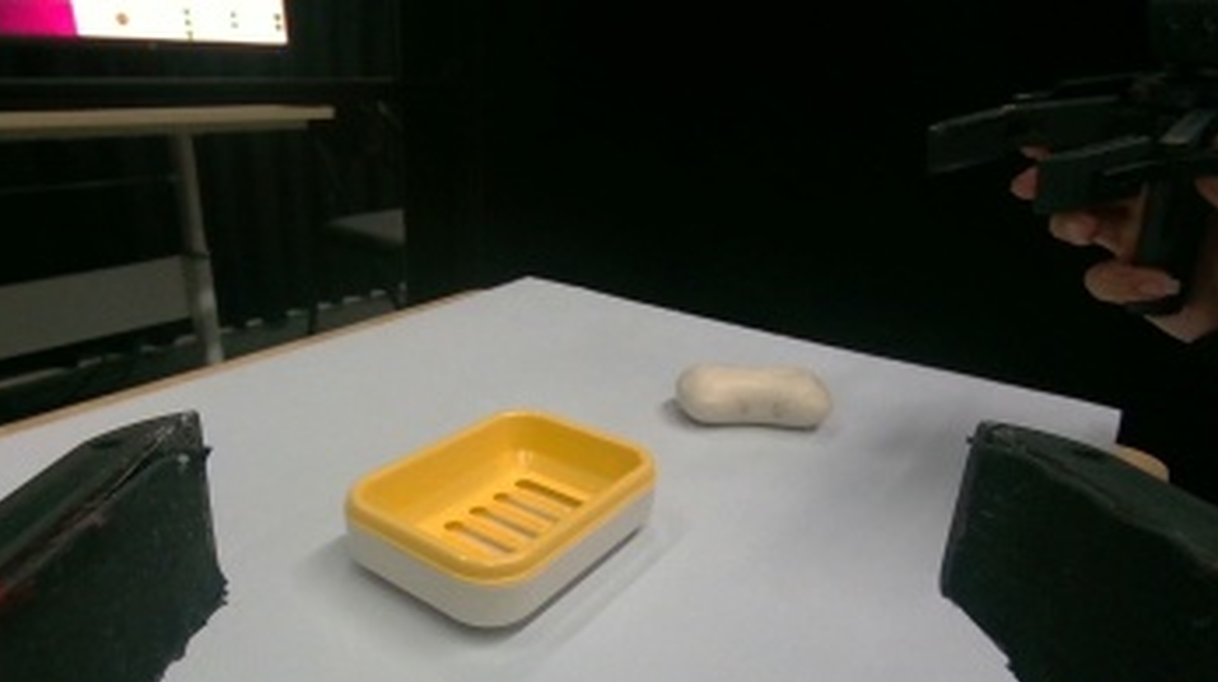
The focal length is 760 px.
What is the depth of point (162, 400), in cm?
49.0
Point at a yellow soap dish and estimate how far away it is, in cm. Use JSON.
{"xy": [502, 515], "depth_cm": 35.7}
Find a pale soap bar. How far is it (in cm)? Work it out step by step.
Pixel: (754, 393)
Edge pixels: (677, 393), (831, 400)
Size in the image = √((831 − 677)² + (400 − 393)²) = 154 px
Real size ≈ 9.4 cm
Depth = focal length × real size ÷ size in the image = 760 × 9.4 ÷ 154 = 46.4 cm
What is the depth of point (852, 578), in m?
0.338
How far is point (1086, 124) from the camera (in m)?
0.357
